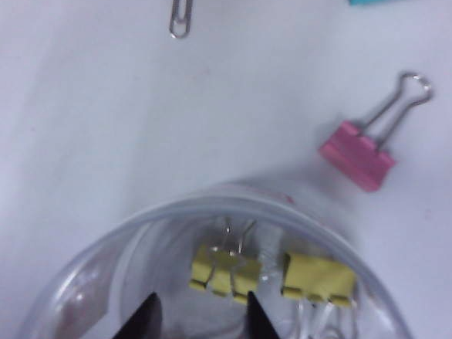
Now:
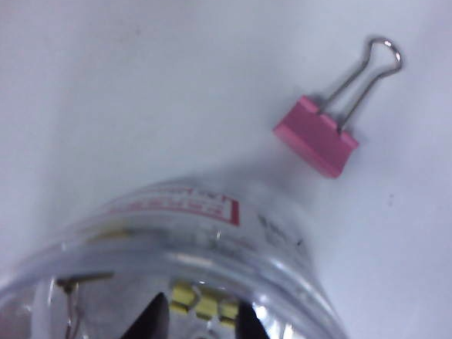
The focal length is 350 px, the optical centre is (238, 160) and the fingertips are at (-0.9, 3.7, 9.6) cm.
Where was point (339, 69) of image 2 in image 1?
[375, 98]
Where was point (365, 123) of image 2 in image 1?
[401, 144]
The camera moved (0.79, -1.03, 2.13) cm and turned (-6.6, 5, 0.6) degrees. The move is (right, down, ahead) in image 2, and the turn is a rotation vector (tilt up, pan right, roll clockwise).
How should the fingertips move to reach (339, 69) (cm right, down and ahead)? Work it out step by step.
Match in image 1: (375, 98)
Lens distortion: small
With the camera's turn undone = (375, 98) rotated by (6.6, -5, -0.6) degrees = (343, 57)
Disparity in y = 57 - 69 = -12 px
Pixels from centre = 57 - 160 = -103 px
Depth = (focal length * move down - pixels from centre * move ahead) / disparity = (350 * (-1.03) - (-103) * 2.13) / (-12) = (-360.5 - (-219.39)) / (-12) = -141.11 / (-12) = 11.8 cm
Right of the camera = (x - centre x) * depth / focal length = (339 - 238) * 11.8 / 350 = 3.4 cm
Down from the camera = (y - centre y) * depth / focal length = (69 - 160) * 11.8 / 350 = -3.1 cm
Offset = (right, down, depth) - fingertips = (3.4, -3.1, 11.8) - (-0.9, 3.7, 9.6) = (4.3, -6.8, 2.2) cm
Between the fingers? no
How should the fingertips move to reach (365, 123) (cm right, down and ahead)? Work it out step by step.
Match in image 1: (401, 144)
Lens distortion: small
With the camera's turn undone = (401, 144) rotated by (6.6, -5, -0.6) degrees = (366, 103)
Disparity in y = 103 - 123 = -20 px
Pixels from centre = 103 - 160 = -57 px
Depth = (focal length * move down - pixels from centre * move ahead) / disparity = (350 * (-1.03) - (-57) * 2.13) / (-20) = (-360.5 - (-121.41)) / (-20) = -239.09 / (-20) = 12.0 cm
Right of the camera = (x - centre x) * depth / focal length = (365 - 238) * 12.0 / 350 = 4.4 cm
Down from the camera = (y - centre y) * depth / focal length = (123 - 160) * 12.0 / 350 = -1.3 cm
Offset = (right, down, depth) - fingertips = (4.4, -1.3, 12.0) - (-0.9, 3.7, 9.6) = (5.3, -5.0, 2.4) cm
Between the fingers? no
